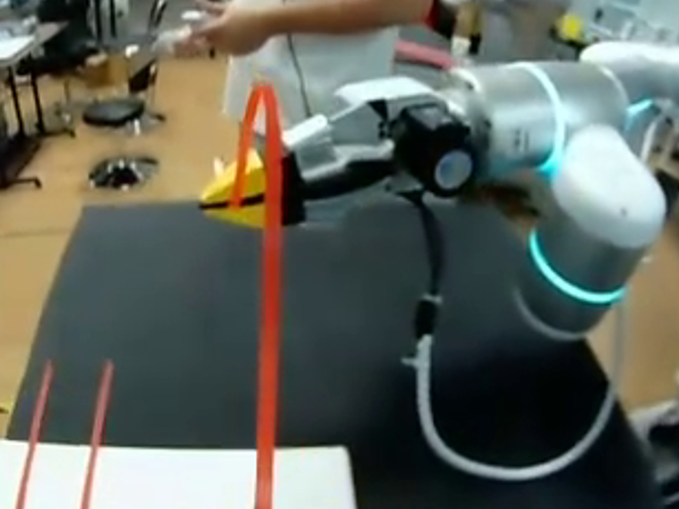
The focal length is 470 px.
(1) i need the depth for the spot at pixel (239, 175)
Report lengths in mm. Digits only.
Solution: 288
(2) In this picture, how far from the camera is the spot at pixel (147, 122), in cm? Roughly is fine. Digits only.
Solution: 274
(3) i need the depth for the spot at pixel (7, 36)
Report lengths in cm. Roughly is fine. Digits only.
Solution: 180
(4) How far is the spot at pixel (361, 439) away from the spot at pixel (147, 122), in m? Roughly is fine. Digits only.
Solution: 2.82
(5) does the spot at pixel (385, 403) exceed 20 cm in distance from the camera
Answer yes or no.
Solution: yes
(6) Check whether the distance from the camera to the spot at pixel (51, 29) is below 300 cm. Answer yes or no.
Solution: yes
